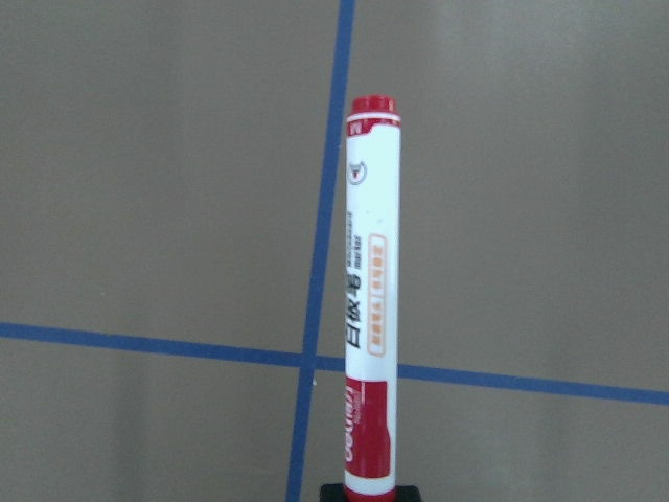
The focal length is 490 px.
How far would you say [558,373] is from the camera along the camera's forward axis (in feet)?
1.09

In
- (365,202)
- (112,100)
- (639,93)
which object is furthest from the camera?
(639,93)

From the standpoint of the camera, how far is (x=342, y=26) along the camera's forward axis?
30.5cm

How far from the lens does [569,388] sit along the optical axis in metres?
0.33

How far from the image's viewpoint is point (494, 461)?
33.3 cm

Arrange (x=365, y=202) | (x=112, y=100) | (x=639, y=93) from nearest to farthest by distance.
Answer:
(x=365, y=202), (x=112, y=100), (x=639, y=93)

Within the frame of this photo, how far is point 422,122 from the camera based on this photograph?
311 millimetres

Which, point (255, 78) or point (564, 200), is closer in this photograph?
point (255, 78)

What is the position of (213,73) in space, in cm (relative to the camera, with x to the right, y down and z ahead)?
(-7.4, -11.0, 29.8)

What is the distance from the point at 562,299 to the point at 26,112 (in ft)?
1.18

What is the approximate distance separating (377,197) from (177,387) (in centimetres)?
24.1

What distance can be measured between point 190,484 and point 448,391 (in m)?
0.18

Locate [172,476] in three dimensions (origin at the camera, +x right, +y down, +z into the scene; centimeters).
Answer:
(-10.5, 14.5, 31.5)

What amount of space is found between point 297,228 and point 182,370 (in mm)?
117

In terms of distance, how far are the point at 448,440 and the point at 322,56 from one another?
265 mm

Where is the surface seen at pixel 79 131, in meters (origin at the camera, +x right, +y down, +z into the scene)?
(-0.155, -0.074, 0.294)

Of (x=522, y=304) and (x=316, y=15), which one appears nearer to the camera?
(x=316, y=15)

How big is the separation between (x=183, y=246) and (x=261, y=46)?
133 mm

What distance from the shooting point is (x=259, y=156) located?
30.4 cm

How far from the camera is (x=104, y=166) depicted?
0.30 metres

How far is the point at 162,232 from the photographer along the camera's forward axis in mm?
303

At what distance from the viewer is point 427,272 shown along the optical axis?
31.9 centimetres

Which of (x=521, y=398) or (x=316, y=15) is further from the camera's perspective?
(x=521, y=398)
